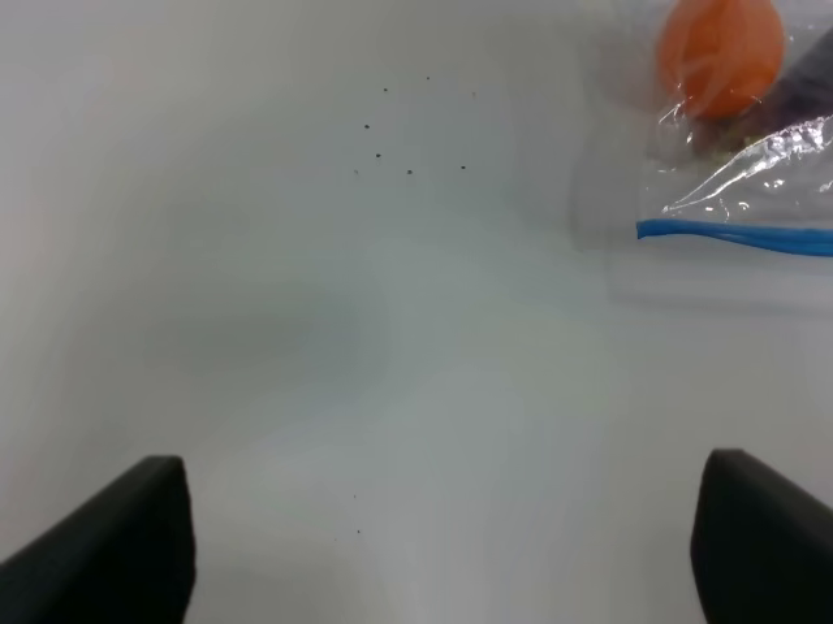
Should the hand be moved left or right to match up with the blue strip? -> right
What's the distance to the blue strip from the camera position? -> 44.5cm
